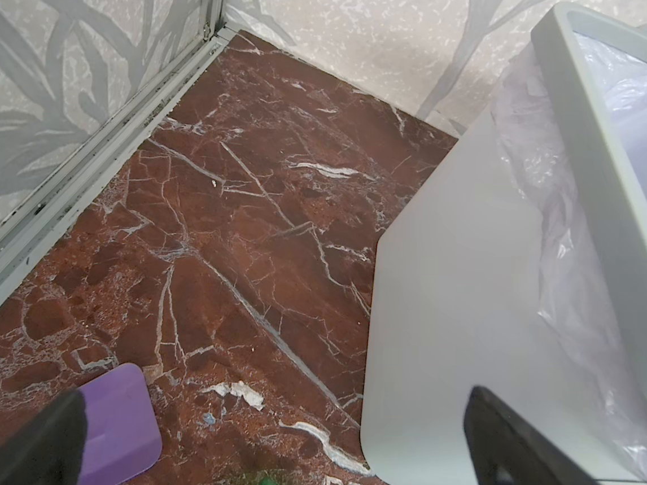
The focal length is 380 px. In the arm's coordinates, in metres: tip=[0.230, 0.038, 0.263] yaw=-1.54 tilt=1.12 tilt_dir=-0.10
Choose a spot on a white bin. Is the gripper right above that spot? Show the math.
White bin: pixel (458, 330)
Going straight down, the gripper lands at: (183, 473)
Gap right in the picture ≈ 0.155 m
Gap up in the picture ≈ 0.065 m
Picture right, in the arm's axes = (cos(yaw), sin(yaw)) = (cos(-1.54), sin(-1.54)) = (0.031, -1.000)
Picture up, in the arm's axes = (-sin(yaw), cos(yaw)) = (1.000, 0.031)
Move = gap right · picture right + gap up · picture up = 0.155 · (0.031, -1.000) + 0.065 · (1.000, 0.031) = (0.070, -0.153) m
New position = tip + move = (0.230, 0.038) + (0.070, -0.153) = (0.300, -0.115) m
Length of the move = √(0.070² + (-0.153)²) = 0.168 m
Lined up (within 0.02 m)? 0.168 ≥ 0.02, so no
